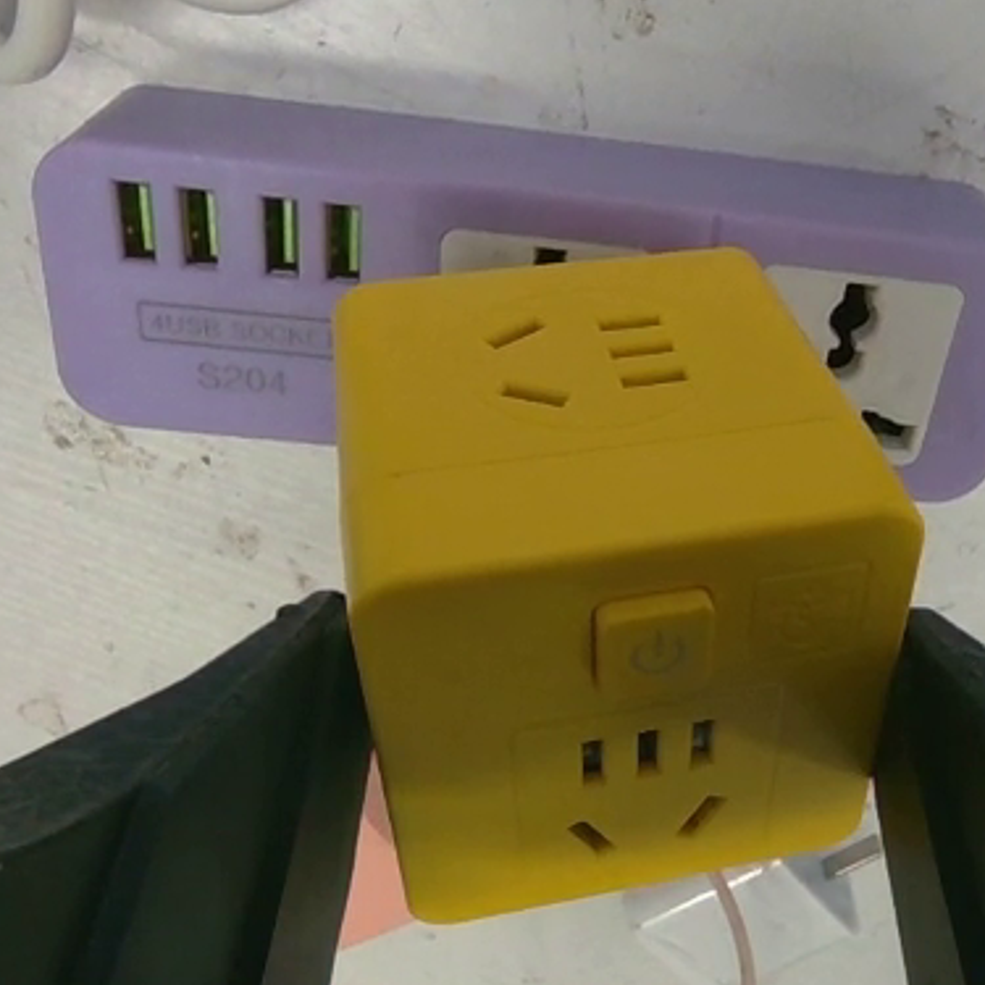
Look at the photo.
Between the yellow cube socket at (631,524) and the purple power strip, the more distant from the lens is the purple power strip.
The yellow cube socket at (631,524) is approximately 2.2 in in width.
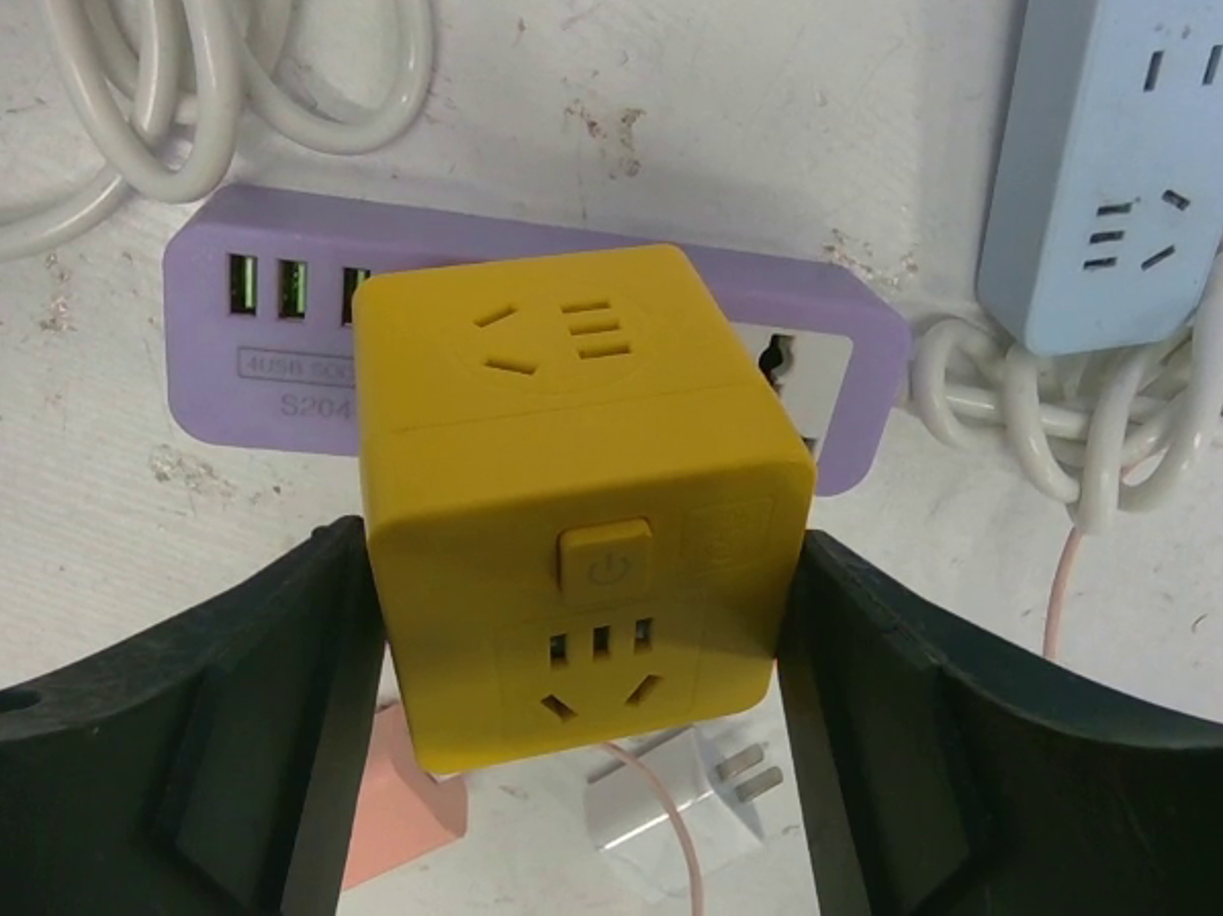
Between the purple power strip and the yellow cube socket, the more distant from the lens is the purple power strip.
